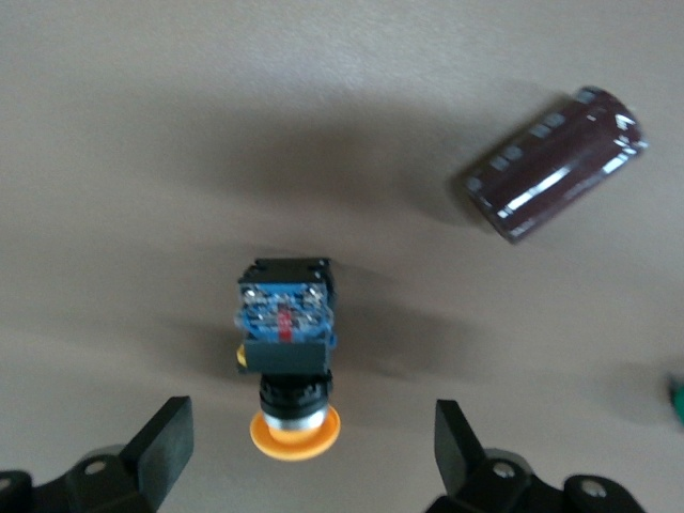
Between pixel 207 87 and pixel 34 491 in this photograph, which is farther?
pixel 207 87

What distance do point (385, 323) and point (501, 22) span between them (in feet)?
0.41

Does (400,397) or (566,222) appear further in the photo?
(400,397)

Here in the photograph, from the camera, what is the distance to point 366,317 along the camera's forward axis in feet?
0.60

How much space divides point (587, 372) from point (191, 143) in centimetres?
19.9

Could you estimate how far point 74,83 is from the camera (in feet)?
0.51

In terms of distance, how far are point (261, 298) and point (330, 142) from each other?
64mm

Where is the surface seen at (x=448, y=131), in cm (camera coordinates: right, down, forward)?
(3.9, -4.8, 15.6)

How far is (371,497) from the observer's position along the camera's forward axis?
22.1cm

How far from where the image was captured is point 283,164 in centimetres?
16.2

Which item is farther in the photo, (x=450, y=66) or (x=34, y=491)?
(x=450, y=66)

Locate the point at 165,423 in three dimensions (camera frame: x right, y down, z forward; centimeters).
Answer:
(-5.6, 5.2, 12.9)

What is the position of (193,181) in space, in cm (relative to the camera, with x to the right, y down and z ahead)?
(-6.0, -3.1, 16.5)

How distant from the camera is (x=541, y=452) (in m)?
0.21

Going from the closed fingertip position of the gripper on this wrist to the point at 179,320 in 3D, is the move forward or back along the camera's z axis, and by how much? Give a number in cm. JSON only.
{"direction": "forward", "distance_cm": 2.3}

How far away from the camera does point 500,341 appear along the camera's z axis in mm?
185

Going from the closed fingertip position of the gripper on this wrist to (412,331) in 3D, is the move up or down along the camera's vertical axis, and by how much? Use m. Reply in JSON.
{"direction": "up", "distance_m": 0.027}

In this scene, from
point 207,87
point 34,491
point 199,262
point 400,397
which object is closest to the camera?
point 34,491

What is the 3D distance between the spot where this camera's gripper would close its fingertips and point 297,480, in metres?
0.08

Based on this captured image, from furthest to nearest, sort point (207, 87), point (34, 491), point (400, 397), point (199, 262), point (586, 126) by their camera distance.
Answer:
point (400, 397)
point (199, 262)
point (207, 87)
point (586, 126)
point (34, 491)

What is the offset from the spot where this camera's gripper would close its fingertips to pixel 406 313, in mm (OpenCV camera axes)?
(38, -35, 18)

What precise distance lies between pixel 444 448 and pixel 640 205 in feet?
0.40

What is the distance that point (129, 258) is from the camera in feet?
0.58

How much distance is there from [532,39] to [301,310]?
0.414 feet

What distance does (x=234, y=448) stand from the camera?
0.695 feet

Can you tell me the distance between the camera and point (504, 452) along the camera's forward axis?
0.633 feet

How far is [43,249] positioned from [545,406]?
240mm
